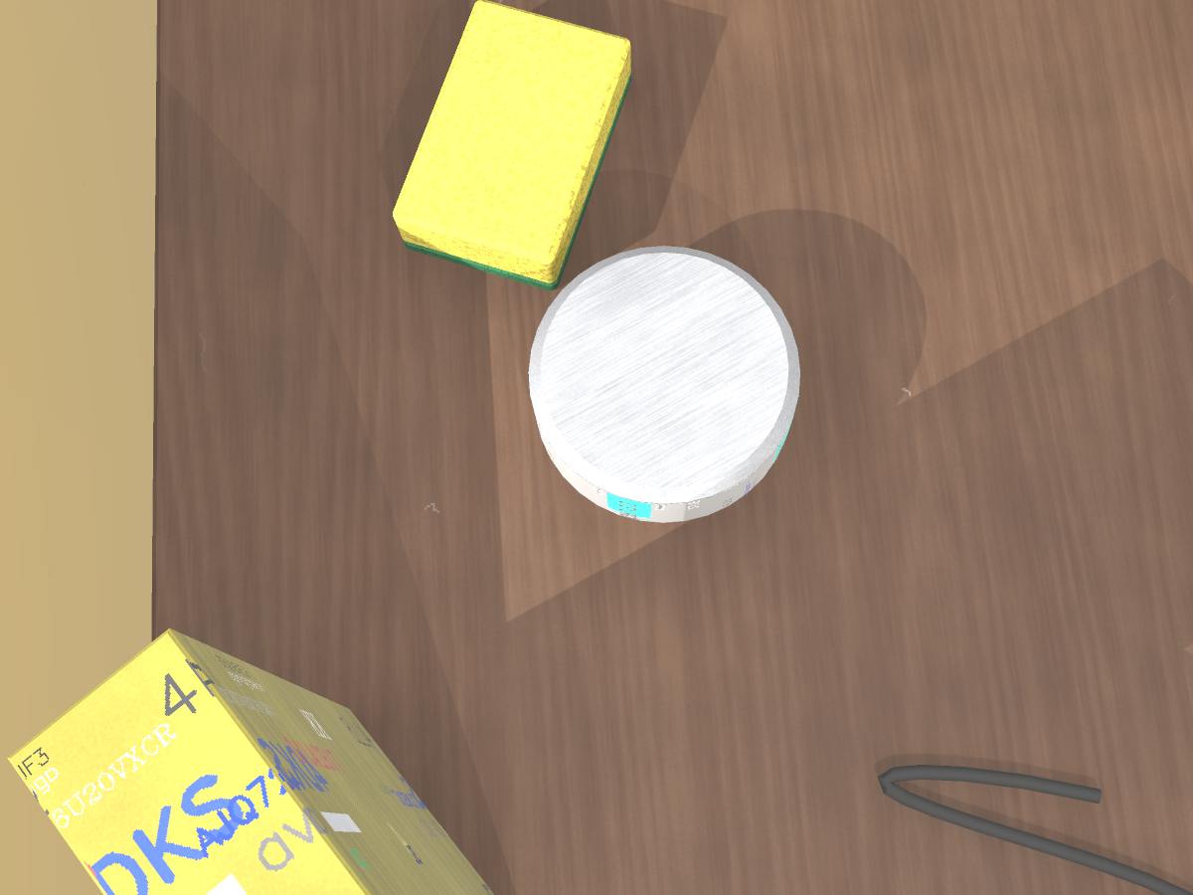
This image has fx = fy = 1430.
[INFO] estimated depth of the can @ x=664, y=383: 44 cm
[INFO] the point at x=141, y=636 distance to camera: 76 cm
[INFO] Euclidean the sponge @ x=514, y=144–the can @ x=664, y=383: 10 cm
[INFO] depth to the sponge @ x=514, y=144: 48 cm
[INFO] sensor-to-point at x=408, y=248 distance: 49 cm
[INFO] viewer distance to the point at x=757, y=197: 50 cm
